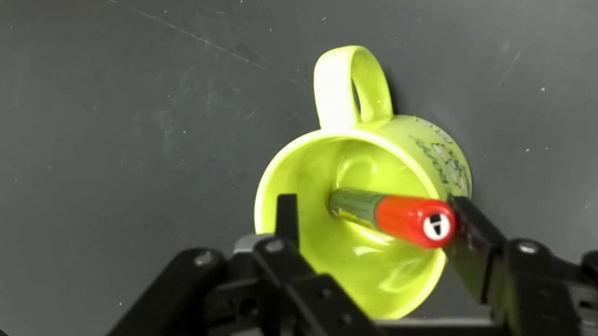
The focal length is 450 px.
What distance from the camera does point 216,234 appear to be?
0.345 m

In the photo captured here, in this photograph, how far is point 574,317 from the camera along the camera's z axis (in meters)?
0.090

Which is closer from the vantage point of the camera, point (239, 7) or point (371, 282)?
point (371, 282)

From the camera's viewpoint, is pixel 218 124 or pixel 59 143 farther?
pixel 59 143

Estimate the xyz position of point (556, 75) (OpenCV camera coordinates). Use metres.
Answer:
(0.128, -0.046, 0.230)

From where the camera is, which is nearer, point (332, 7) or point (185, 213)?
point (332, 7)

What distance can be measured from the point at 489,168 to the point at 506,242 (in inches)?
5.22

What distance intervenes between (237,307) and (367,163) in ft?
0.490

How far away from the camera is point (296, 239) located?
131mm

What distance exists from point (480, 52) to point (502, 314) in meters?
0.176

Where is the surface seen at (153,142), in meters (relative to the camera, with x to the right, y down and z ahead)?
(-0.115, -0.021, 0.357)

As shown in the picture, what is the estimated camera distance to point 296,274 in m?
0.110

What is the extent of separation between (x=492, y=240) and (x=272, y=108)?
19.7 cm

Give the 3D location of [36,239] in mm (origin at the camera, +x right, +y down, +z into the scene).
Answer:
(-262, 71, 449)

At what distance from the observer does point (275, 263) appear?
11.5 centimetres

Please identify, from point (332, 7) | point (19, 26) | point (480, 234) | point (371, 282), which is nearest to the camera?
point (480, 234)

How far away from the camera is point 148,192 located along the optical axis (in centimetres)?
36.9

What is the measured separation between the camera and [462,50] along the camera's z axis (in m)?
0.246

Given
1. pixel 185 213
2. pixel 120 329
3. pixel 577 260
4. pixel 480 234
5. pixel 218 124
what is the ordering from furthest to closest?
pixel 185 213 > pixel 218 124 > pixel 577 260 > pixel 480 234 > pixel 120 329

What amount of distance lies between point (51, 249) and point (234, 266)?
1.293 ft

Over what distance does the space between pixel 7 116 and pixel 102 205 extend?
142 millimetres

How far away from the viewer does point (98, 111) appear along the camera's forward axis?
1.239 feet

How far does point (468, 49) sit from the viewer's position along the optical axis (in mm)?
245
